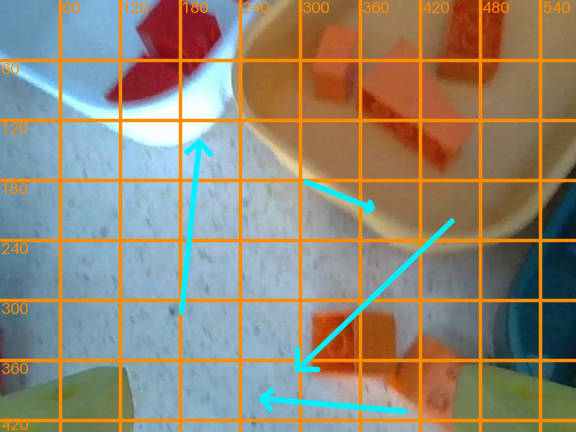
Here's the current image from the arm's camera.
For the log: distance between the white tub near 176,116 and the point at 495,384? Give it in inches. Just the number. 9.0
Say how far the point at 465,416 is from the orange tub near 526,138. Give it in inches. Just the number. 9.7
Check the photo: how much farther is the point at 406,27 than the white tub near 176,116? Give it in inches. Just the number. 2.0
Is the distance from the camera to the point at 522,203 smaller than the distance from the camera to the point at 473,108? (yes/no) Yes
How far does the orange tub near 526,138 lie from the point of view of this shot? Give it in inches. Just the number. 11.7
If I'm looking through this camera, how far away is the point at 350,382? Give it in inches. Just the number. 10.7
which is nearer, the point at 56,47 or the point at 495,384 point at 495,384
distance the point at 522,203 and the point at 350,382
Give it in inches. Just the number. 4.8
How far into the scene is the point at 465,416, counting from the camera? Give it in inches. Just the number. 3.6
